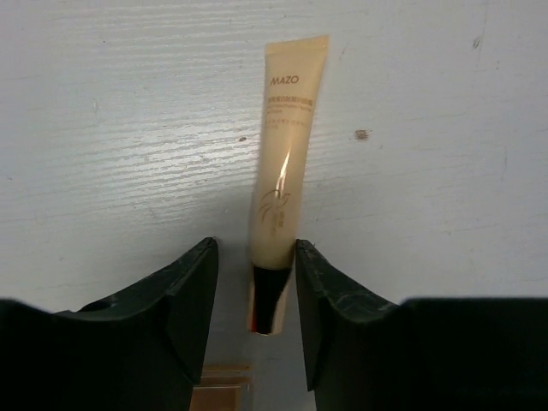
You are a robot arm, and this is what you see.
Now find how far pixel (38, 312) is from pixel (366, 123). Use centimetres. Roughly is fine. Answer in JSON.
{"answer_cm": 15}
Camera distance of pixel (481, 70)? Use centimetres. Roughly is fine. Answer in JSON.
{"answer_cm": 16}
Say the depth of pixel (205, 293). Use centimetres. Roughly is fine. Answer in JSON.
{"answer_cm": 13}
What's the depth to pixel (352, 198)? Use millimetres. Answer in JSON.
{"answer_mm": 158}
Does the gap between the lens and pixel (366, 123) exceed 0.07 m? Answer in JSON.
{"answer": true}
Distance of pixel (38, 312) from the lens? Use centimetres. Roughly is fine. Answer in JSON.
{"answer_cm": 4}
